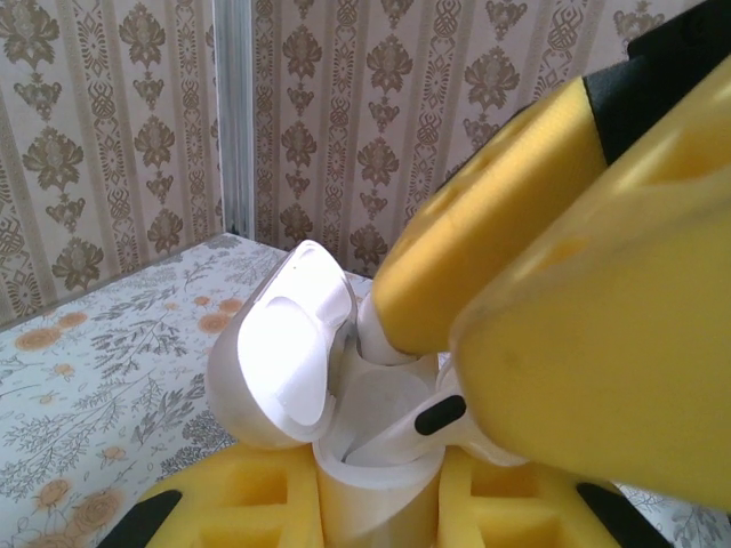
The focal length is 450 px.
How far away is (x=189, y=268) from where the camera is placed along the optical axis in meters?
0.642

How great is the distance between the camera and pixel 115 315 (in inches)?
20.71

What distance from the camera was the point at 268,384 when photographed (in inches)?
2.73

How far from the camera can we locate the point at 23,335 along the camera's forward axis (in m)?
0.477

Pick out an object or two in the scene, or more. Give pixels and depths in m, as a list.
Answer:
- white earbud [440, 412]: 0.066 m
- charging case [372, 501]: 0.069 m

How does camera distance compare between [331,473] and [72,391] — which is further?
[72,391]

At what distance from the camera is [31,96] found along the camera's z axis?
0.476 metres

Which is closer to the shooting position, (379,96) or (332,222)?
(379,96)

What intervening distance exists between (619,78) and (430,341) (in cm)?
6.1

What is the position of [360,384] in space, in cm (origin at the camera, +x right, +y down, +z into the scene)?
(-0.2, 2.0, 8.0)

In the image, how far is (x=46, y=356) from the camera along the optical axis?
0.451 meters

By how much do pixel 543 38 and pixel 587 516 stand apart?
57.6 centimetres

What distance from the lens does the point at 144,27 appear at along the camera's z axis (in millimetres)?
567

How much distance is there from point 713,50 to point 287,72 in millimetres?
681

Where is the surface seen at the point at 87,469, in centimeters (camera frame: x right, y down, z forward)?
(-22.1, 15.3, 34.6)

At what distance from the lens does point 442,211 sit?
0.267ft

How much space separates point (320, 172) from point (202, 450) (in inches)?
18.48

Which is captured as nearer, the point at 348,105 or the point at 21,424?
the point at 21,424
